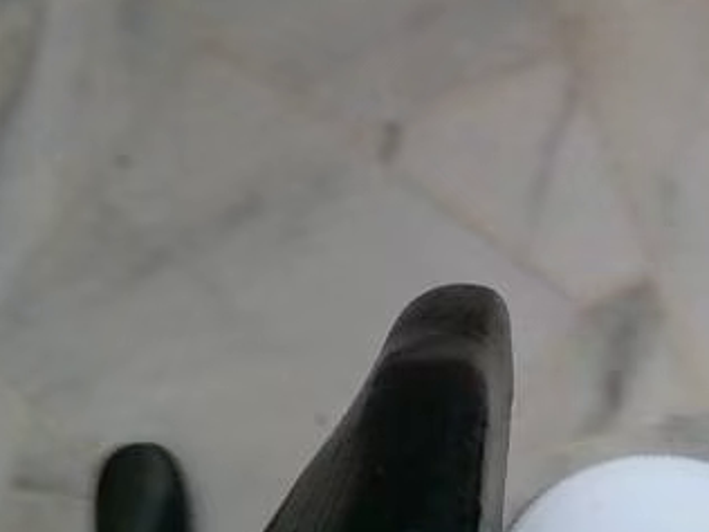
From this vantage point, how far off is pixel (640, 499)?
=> 68 mm
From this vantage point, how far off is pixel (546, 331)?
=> 662 mm
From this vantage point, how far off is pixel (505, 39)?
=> 746 mm
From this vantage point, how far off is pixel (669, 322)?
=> 646 mm
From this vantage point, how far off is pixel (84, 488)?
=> 721 mm
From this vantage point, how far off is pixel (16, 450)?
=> 741 mm
